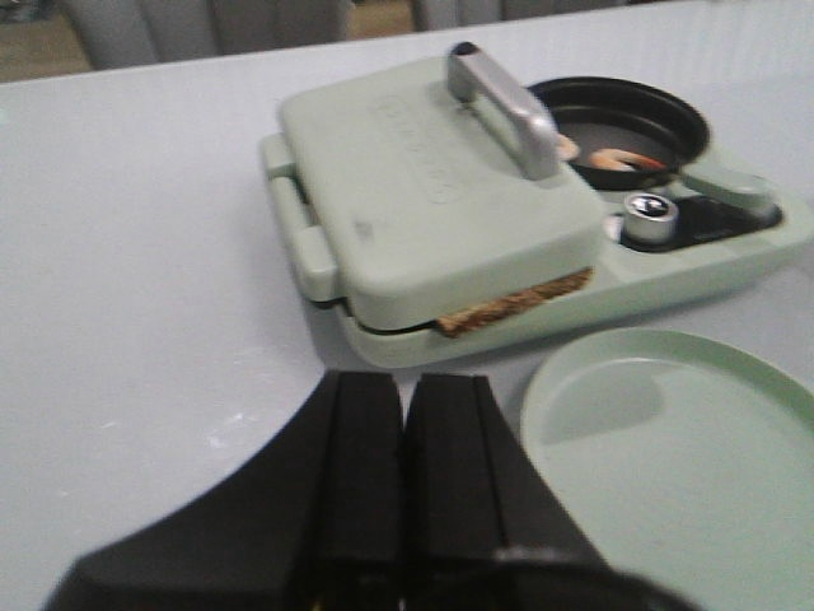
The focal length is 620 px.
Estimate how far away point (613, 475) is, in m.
0.353
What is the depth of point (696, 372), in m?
0.407
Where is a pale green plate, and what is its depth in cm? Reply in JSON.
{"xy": [670, 439], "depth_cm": 37.0}
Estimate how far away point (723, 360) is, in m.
0.403
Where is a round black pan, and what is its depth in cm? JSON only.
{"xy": [603, 113], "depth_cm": 58.0}
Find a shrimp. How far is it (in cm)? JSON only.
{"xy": [617, 159], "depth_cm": 50.9}
